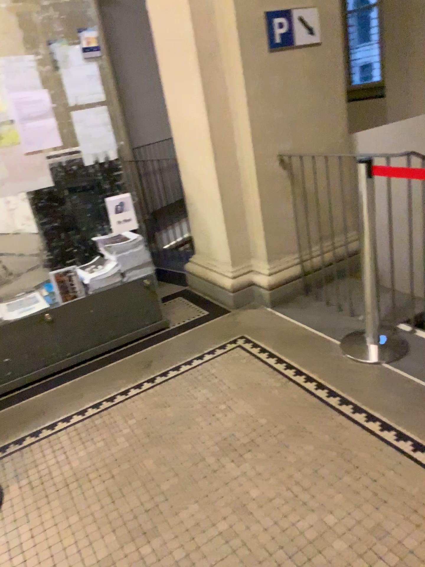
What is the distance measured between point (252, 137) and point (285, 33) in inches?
26.0

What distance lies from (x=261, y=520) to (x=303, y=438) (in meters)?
0.44

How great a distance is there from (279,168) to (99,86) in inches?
48.7

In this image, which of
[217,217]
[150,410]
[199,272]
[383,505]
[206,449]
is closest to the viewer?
[383,505]

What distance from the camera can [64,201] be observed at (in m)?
2.71

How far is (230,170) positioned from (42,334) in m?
1.59

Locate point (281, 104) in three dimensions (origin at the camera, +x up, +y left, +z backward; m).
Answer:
(1.12, -0.45, -3.02)

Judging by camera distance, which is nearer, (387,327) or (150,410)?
(150,410)

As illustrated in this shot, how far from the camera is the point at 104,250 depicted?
298cm

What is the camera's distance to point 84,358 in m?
2.95

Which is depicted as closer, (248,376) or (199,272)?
(248,376)

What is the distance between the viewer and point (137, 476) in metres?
1.94

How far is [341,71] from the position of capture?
3230mm

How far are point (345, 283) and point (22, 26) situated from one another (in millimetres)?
2505

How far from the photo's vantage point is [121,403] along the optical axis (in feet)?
8.09

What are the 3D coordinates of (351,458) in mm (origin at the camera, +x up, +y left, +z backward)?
(-712, -552, -1832)

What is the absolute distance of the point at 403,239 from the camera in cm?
393

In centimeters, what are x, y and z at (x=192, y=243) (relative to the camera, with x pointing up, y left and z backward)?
(27, 15, -371)

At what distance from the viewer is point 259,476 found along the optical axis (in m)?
1.83

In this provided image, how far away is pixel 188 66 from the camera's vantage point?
2.88 m

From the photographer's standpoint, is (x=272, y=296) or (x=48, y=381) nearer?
(x=48, y=381)

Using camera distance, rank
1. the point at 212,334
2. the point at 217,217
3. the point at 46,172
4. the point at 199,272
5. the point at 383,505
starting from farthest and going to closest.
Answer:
1. the point at 199,272
2. the point at 217,217
3. the point at 212,334
4. the point at 46,172
5. the point at 383,505

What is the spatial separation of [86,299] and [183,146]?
124 centimetres
